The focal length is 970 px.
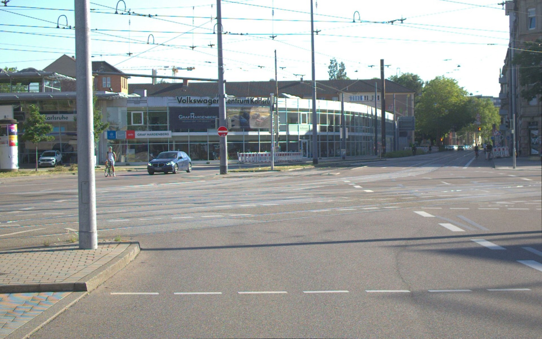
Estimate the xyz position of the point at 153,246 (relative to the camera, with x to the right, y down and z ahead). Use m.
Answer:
(-1.83, 1.25, 15.23)

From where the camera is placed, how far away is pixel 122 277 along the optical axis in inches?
456

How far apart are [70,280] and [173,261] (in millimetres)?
2918

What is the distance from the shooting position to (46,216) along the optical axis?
73.7 feet

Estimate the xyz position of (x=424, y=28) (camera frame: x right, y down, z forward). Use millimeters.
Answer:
(5170, -4567, 32292)

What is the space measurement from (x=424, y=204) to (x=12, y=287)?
53.5 feet

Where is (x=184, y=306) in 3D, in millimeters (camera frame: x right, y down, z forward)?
(-844, 1387, 9650)

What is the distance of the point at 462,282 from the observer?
1161 cm

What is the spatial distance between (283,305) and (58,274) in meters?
2.87

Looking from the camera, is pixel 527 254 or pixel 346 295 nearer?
pixel 346 295

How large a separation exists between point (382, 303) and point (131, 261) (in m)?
4.00

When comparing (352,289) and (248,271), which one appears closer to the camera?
(352,289)

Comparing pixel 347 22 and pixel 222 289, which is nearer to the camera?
pixel 222 289

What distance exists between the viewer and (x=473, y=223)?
19788 mm

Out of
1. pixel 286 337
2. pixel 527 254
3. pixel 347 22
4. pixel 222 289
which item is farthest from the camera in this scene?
pixel 347 22

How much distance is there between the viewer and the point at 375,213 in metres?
22.2

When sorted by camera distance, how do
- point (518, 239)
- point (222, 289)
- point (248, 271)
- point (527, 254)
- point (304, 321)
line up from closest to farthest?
point (304, 321) < point (222, 289) < point (248, 271) < point (527, 254) < point (518, 239)

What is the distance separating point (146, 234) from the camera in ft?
57.2

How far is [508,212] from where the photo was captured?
74.5 feet

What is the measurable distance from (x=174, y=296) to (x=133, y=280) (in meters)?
1.24

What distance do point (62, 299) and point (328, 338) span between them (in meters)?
3.13

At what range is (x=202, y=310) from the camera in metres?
9.48

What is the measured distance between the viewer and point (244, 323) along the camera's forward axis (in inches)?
342
